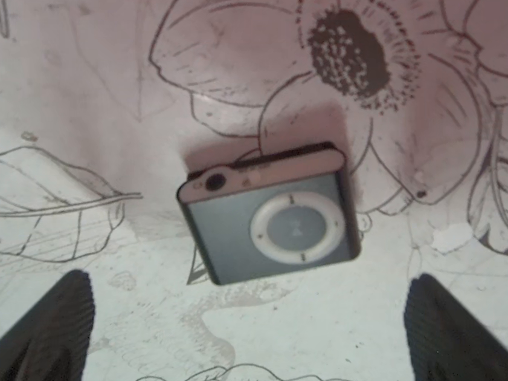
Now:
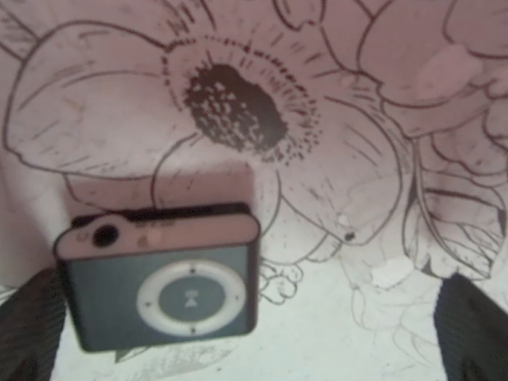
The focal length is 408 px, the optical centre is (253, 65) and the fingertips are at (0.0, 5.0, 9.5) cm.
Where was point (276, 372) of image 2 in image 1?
[325, 322]
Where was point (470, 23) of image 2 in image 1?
out of view
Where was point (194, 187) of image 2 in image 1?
[297, 122]
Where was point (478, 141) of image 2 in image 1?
out of view
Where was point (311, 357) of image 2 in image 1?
[360, 311]
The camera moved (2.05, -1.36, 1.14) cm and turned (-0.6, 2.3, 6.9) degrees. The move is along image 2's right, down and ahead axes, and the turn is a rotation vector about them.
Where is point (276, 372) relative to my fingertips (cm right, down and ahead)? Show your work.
Same point in image 1: (325, 322)
Lens distortion: small
Without the rotation = (325, 322) rotated by (0.6, -2.3, -6.9) degrees = (337, 305)
Shift in y = 305 - 372 = -67 px
Pixels from centre = 305 - 65 = 240 px
Depth = (focal length * move down - pixels from centre * move ahead) / shift = (408 * (-1.36) - 240 * 1.14) / (-67) = (-554.88 - 273.6) / (-67) = -828.48 / (-67) = 12.4 cm
Right of the camera ≈ 0.7 cm
Down from the camera ≈ 8.8 cm
From the fingertips = (right, down, depth) - fingertips = (0.7, 8.8, 12.4) - (0.0, 5.0, 9.5) = (0.7, 3.8, 2.9) cm
Would the fingertips close on that exact spot? no
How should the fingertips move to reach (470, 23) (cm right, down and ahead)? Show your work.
Same point in image 1: out of view, so can't triangulate
Depth ≈ 7.7 cm
Right of the camera = (x - centre x) * depth / focal length = (470 - 253) * 7.7 / 408 = 4.1 cm
Down from the camera = (y - centre y) * depth / focal length = (23 - 65) * 7.7 / 408 = -0.8 cm
From the fingertips = (right, down, depth) - fingertips = (4.1, -0.8, 7.7) - (0.0, 5.0, 9.5) = (4.1, -5.8, -1.8) cm
Would the fingertips close on that exact spot? no
